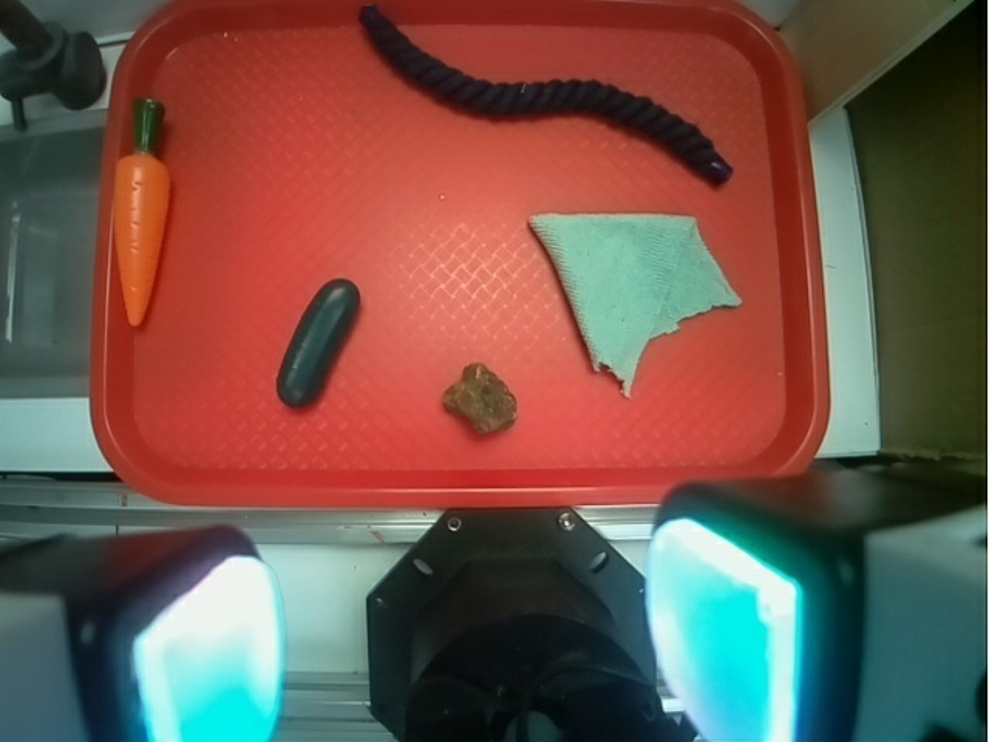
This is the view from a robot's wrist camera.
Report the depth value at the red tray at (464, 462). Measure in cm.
28.3

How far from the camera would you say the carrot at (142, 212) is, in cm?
26.6

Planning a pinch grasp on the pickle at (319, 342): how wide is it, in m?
0.025

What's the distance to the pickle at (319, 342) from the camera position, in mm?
267

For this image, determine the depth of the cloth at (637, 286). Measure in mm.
287

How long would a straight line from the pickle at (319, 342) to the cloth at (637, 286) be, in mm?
178

